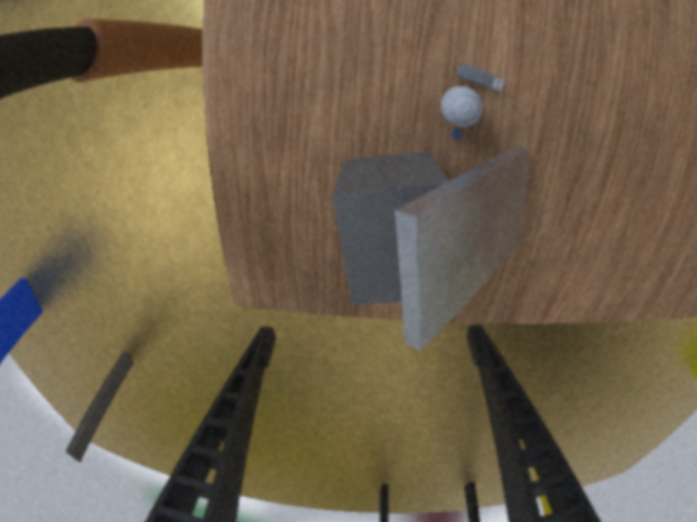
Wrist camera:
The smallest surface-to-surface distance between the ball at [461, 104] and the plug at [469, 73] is 0.011 meters.
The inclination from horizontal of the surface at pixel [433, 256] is 47 deg.
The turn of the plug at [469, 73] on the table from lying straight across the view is 12 deg.
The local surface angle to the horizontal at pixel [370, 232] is 0 deg.
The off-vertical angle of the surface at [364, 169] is 0 deg.
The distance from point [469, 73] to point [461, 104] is 0.048 meters.
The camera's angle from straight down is 33 deg.
